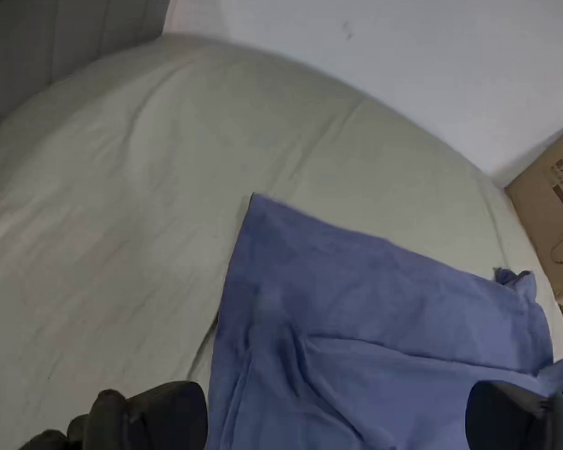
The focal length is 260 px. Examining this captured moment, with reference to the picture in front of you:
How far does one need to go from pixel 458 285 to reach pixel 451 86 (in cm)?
75.7

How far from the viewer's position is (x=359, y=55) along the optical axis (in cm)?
71.9

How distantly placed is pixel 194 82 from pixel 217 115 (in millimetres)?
143

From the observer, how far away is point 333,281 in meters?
0.262

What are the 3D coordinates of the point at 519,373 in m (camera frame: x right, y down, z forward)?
(0.371, 0.228, 0.239)

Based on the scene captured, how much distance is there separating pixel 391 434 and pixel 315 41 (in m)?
0.968

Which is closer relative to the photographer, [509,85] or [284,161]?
[284,161]

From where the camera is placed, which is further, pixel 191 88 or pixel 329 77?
pixel 329 77

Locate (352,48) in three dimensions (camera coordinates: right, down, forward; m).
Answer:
(0.194, -0.584, 0.709)

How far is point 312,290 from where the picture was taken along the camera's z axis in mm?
248

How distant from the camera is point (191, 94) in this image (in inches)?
16.85

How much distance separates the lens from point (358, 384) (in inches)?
7.65

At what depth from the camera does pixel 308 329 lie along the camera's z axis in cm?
21.9

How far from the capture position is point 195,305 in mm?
209

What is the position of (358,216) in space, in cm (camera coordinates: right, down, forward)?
(10.4, -1.3, 34.6)

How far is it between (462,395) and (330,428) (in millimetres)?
181

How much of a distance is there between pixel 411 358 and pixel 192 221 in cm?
27.4

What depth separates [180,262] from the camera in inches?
9.05

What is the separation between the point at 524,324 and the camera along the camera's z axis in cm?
32.2

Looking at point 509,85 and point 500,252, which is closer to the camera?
point 500,252

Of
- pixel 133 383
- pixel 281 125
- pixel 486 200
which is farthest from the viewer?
pixel 486 200

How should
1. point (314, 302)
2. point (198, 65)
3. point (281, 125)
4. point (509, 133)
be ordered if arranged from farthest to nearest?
point (509, 133) → point (198, 65) → point (281, 125) → point (314, 302)

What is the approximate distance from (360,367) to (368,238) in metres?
0.168
